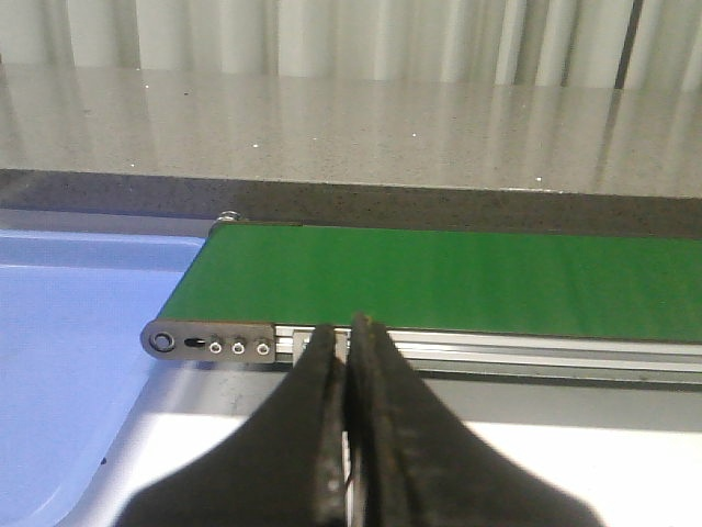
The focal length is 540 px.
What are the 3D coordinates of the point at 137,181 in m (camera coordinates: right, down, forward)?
(-0.201, -0.054, 0.508)

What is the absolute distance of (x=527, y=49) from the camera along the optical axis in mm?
1099

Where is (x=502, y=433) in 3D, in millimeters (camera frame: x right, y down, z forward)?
(97, 125, 349)

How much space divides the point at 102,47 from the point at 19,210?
0.703m

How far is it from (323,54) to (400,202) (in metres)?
0.693

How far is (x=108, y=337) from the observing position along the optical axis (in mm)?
426

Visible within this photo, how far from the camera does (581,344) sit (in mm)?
327

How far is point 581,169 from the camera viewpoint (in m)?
0.564

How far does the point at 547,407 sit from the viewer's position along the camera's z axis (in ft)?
1.215

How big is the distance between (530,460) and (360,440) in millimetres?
275

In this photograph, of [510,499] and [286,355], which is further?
[286,355]

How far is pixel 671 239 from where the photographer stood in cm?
45.1

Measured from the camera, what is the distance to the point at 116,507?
0.286 m

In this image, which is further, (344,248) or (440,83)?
(440,83)

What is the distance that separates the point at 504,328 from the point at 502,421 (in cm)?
6.9

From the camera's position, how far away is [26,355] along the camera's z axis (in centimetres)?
40.2

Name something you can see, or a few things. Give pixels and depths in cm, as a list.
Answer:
- white table (592, 467): 32.6 cm
- green belt (439, 280): 38.7 cm
- blue tray (65, 361): 39.7 cm

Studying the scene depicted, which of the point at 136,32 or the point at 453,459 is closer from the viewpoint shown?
the point at 453,459
